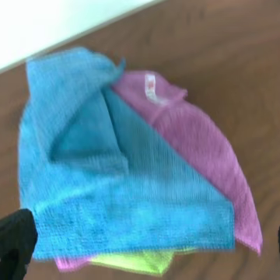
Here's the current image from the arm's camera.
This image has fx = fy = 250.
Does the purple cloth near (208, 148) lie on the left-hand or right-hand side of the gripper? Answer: It's right for the purple cloth near (208, 148).
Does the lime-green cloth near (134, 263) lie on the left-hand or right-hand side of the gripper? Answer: It's left for the lime-green cloth near (134, 263).
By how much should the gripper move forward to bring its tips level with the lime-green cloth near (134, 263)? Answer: About 3.5 inches.
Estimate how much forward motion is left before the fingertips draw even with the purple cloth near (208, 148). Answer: I'd say 5.2 inches.
